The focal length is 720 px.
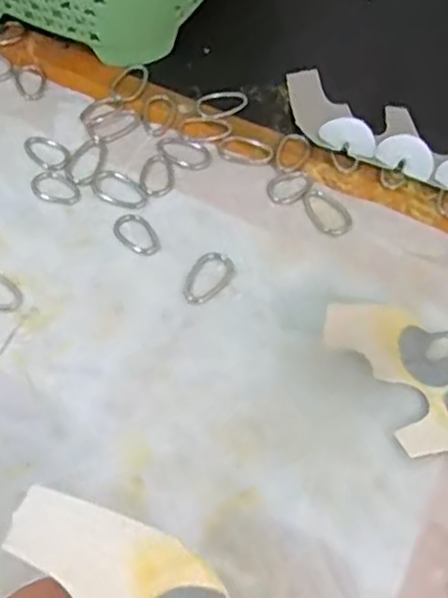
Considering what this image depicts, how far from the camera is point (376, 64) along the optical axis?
484mm

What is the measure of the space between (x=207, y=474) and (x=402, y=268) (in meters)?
0.158

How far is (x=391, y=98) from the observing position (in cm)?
47.1

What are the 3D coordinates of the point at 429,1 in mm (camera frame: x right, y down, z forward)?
(149, -215, 518)

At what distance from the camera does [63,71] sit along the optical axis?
463 millimetres

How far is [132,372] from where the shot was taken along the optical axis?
36.6 centimetres

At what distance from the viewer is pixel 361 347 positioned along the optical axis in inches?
14.06

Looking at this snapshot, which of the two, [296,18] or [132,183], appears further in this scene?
[296,18]

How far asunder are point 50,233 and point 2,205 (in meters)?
0.033

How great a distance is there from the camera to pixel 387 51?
49.1 centimetres

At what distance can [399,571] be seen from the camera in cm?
32.6

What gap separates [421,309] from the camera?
1.271ft

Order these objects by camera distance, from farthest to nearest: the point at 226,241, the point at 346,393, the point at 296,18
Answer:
1. the point at 296,18
2. the point at 226,241
3. the point at 346,393

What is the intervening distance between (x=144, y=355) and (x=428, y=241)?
175mm

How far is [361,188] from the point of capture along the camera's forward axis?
430 millimetres

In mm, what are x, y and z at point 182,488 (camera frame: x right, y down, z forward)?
(-19, 89, 339)

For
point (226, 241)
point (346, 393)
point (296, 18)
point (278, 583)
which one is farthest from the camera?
point (296, 18)

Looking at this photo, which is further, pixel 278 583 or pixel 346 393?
pixel 346 393

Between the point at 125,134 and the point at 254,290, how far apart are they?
5.25 inches

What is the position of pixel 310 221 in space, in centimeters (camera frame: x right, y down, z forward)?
(4.9, -4.4, 41.0)

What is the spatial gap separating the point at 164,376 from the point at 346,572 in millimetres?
125

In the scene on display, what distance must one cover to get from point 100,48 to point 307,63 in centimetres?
13.8
